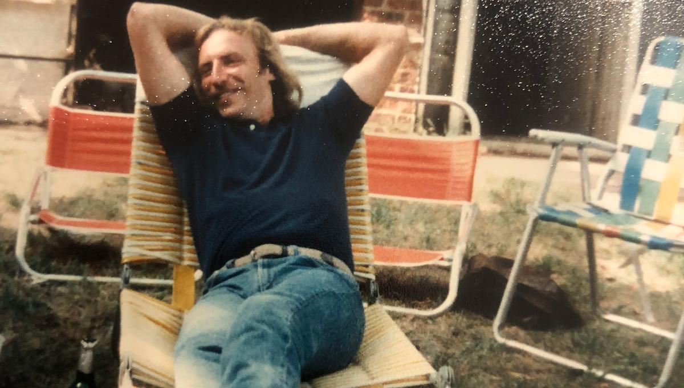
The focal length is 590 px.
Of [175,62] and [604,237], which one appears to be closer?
[175,62]

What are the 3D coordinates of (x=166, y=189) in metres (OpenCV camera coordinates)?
(-0.44, -0.01, 1.47)

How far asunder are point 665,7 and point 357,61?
2.82ft

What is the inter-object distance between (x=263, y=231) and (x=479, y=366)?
831 mm

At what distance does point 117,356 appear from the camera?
4.46ft

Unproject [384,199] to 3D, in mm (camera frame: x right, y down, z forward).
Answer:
(151, 19, 2102)

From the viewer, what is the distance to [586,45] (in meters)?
1.64

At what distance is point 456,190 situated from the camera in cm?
184

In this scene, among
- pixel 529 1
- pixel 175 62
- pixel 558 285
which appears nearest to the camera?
pixel 175 62

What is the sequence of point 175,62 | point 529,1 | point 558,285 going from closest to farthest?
point 175,62 → point 529,1 → point 558,285

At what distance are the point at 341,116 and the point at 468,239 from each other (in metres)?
0.83

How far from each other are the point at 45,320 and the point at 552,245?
1.59 m

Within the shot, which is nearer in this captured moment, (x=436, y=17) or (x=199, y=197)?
(x=199, y=197)

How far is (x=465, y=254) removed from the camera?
200cm

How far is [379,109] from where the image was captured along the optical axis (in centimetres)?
184

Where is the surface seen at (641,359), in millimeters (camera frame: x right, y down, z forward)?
(897, 494, 1770)

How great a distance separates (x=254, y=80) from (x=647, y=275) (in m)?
1.35

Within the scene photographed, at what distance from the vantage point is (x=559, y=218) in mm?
1672

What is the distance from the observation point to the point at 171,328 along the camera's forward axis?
1269mm

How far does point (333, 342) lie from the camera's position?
3.65ft

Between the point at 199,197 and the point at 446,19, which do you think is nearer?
the point at 199,197

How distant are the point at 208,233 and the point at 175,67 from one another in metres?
0.39

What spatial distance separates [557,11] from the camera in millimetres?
1621
